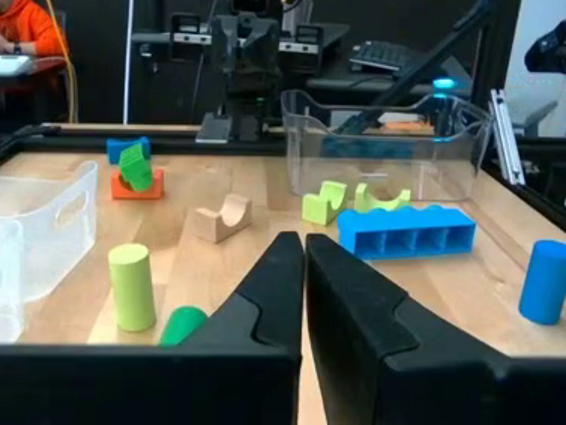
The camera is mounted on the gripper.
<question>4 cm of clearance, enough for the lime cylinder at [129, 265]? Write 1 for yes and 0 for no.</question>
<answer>1</answer>
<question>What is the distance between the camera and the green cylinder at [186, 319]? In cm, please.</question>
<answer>Around 33.7 cm.</answer>
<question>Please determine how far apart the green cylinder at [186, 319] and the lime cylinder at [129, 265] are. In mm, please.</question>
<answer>Around 56 mm.</answer>
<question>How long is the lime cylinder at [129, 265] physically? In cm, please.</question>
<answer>Around 6.7 cm.</answer>
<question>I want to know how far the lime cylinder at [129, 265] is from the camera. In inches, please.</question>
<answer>Around 13.7 in.</answer>
